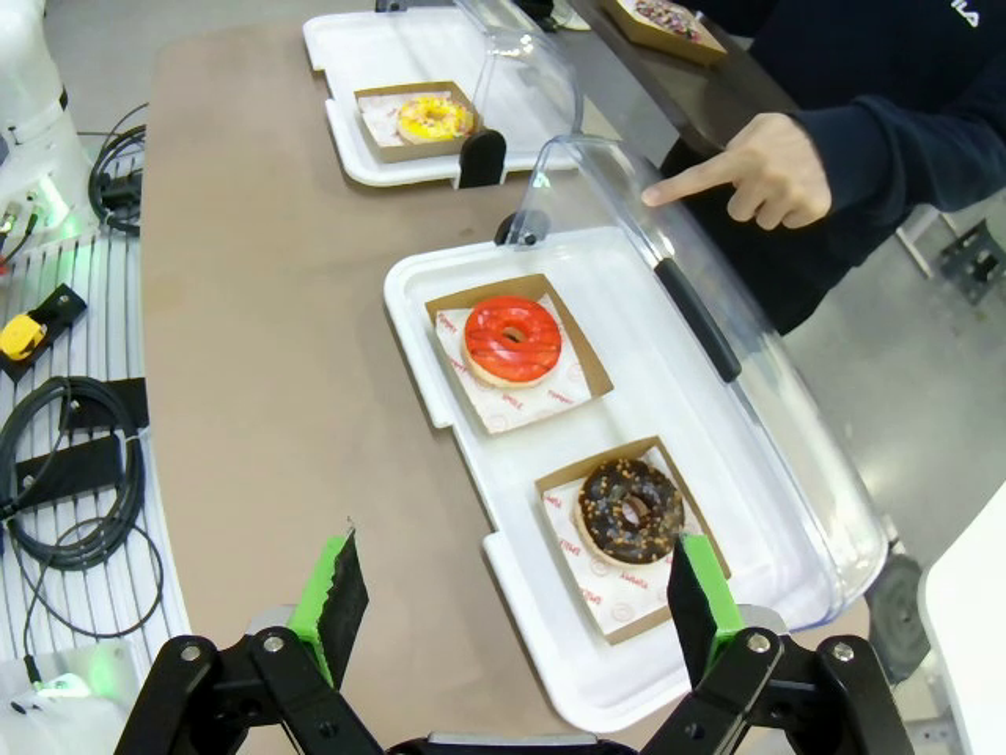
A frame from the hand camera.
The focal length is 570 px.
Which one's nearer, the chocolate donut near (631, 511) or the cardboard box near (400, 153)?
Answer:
chocolate donut
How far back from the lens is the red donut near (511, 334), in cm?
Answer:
52.3
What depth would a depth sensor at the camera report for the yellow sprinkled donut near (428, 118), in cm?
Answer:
64.9
